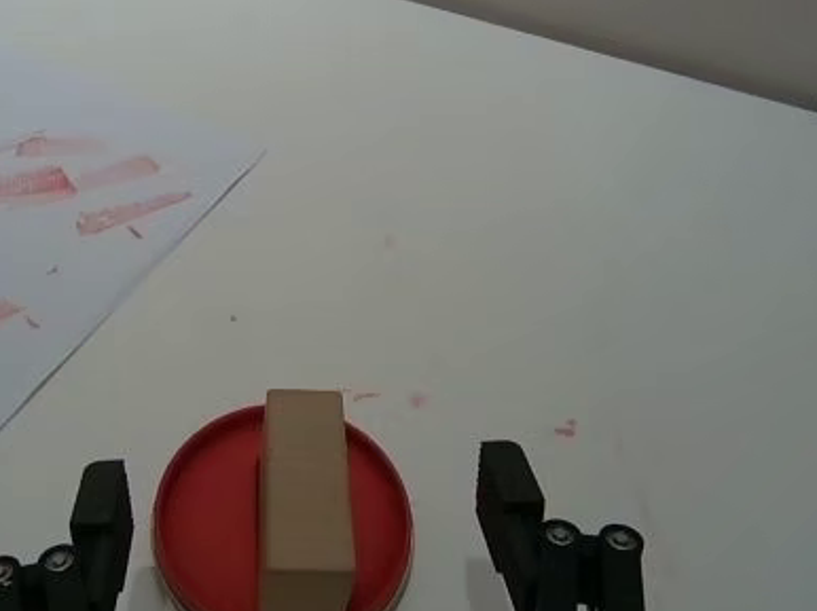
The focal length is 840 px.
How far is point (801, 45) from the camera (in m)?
0.377
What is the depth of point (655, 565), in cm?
21.4
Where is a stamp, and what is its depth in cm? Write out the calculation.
Location: (303, 506)
Edges: (259, 511), (352, 511)
Size in pixels = 352 − 259 = 93 px
Actual size ≈ 2.0 cm
Depth = focal length × actual size / size in pixels = 840 × 2.0 / 93 = 18.1 cm
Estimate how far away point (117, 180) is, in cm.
31.4
